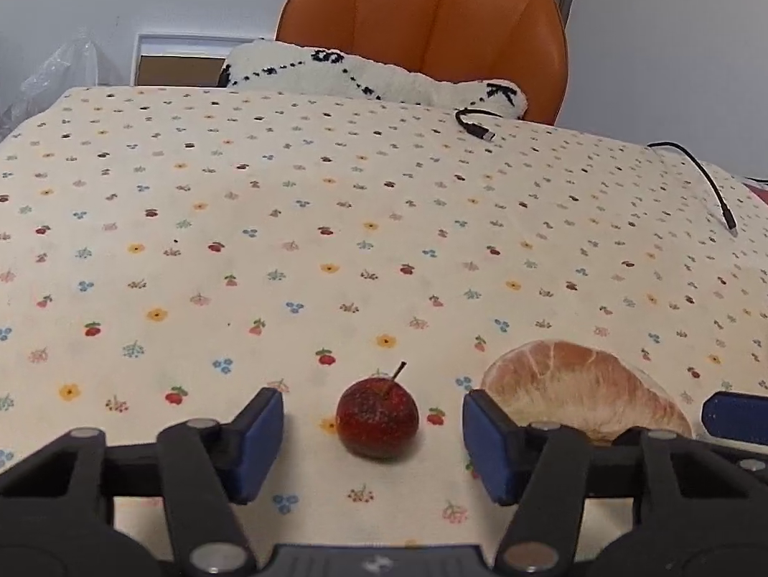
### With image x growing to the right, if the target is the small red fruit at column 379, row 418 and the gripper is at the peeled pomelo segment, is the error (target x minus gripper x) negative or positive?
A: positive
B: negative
B

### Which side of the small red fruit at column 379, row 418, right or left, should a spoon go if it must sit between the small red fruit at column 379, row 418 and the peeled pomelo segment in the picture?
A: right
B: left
A

